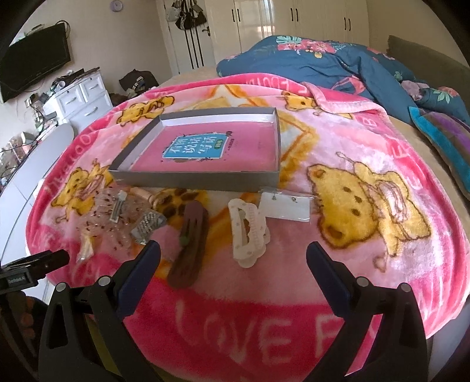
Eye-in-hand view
### If the image were mistakenly rotated 180 degrees, which side of centre would the silver barrette land on, right or left?
Right

### Which side of the silver barrette, left or right in the image, would need padding to protect it from a sideways knock against the brown hair clip at pixel 189,247?
Right

### Would sliding the glittery clip at pixel 148,226 leftward in the image start closing the horizontal gap to the white earring card at pixel 286,207?
No

